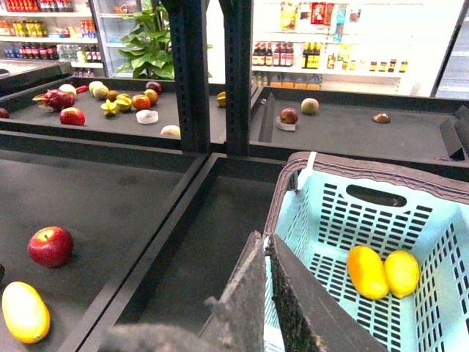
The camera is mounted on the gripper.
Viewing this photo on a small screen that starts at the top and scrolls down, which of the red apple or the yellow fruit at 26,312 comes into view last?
the yellow fruit
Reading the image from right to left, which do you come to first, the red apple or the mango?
the mango
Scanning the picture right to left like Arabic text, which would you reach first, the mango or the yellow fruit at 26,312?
the mango
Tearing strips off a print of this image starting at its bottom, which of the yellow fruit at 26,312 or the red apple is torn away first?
the yellow fruit
